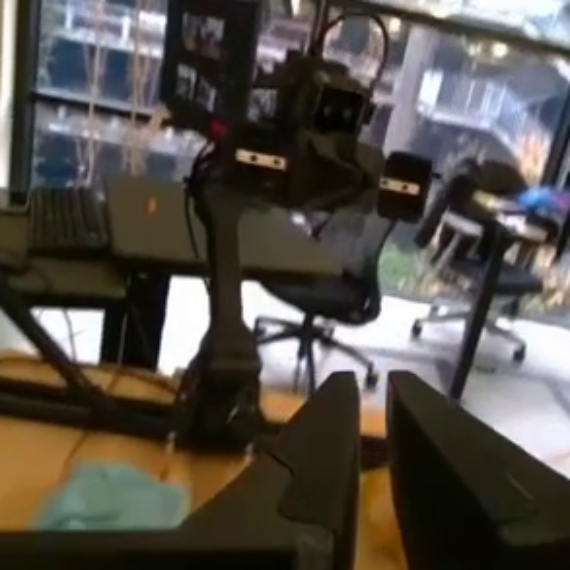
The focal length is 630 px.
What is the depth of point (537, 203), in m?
2.859
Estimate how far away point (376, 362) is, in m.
3.253
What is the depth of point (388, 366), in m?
3.222
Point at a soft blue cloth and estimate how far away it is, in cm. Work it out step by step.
Location: (109, 498)
Opposite edges: (51, 497), (187, 497)
Size in pixels = 187 - 51 = 136 px
Real size ≈ 15.0 cm
Distance from the camera = focal length · real size / size in pixels = 630 · 15.0 / 136 = 69.5 cm
